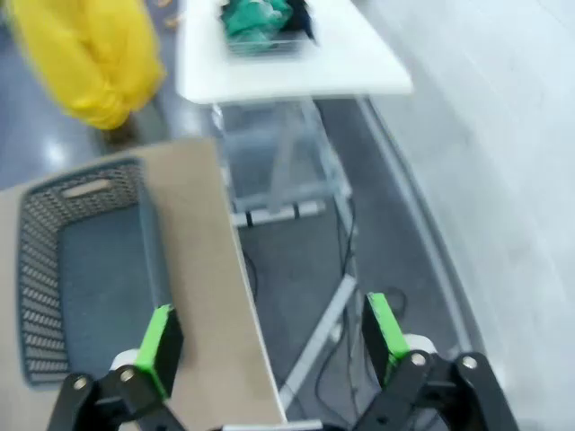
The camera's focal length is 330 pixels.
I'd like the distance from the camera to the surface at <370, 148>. About 1.77 meters
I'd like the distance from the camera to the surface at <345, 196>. About 1.59 meters
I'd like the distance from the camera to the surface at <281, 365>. About 1.24 meters
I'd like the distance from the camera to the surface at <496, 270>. About 1.12 meters
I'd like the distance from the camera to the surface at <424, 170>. About 1.53 meters
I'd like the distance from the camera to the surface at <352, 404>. About 1.18 meters
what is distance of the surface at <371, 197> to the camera About 1.62 meters
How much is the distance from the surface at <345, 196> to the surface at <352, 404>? About 0.97 meters
